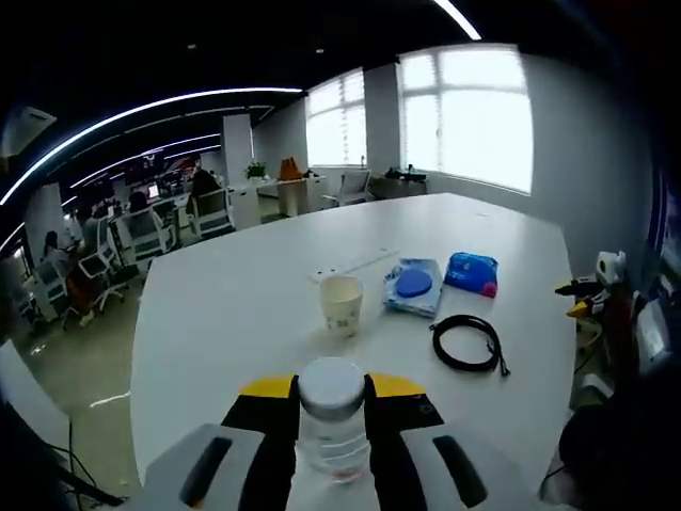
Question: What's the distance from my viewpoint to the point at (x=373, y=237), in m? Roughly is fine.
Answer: Approximately 0.8 m.

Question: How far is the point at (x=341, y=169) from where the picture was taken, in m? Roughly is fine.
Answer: Approximately 4.0 m.

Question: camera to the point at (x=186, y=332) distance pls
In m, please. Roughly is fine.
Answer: Approximately 0.4 m.

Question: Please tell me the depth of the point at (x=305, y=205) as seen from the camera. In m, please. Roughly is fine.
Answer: Approximately 3.7 m.

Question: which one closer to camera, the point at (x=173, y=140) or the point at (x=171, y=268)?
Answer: The point at (x=171, y=268).

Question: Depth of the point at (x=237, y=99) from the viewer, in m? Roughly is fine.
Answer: Approximately 3.9 m.

